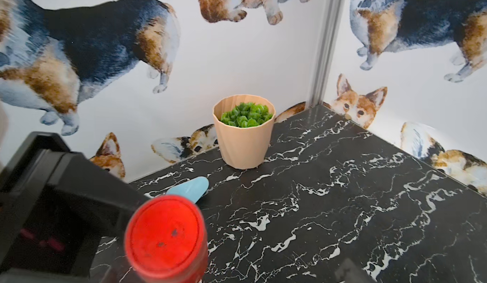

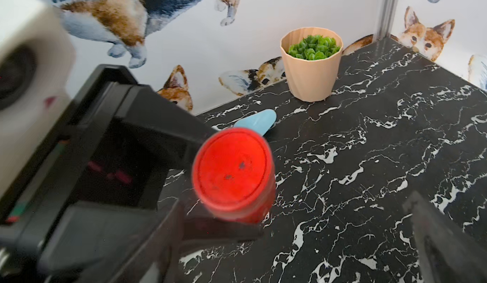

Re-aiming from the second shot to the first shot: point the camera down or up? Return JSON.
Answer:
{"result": "up"}
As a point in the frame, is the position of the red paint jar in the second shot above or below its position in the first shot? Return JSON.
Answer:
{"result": "above"}
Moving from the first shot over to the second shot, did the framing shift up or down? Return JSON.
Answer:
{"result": "down"}
